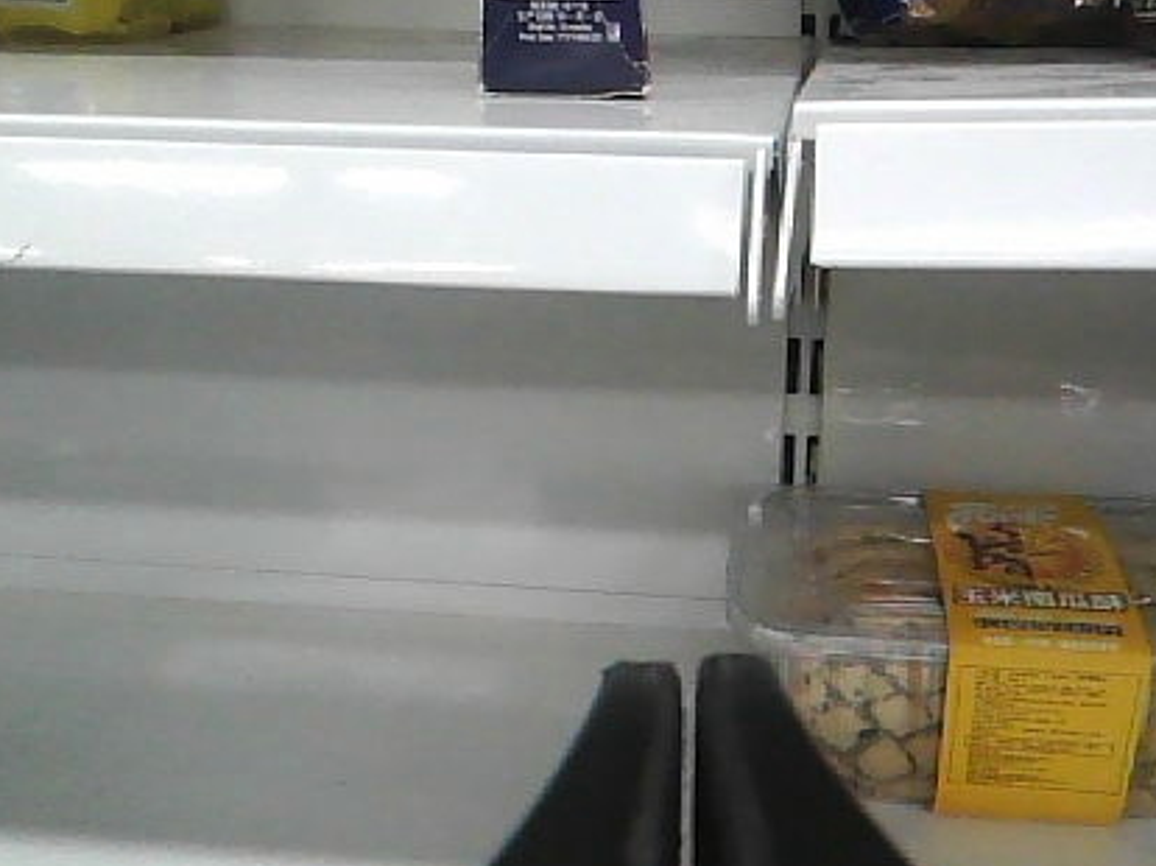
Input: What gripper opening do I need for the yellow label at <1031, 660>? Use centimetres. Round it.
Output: 7 cm or so.
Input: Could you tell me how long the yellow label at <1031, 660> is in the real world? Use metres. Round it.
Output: Approximately 0.14 m.
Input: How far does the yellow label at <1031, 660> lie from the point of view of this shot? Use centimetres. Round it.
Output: It's 51 cm away.
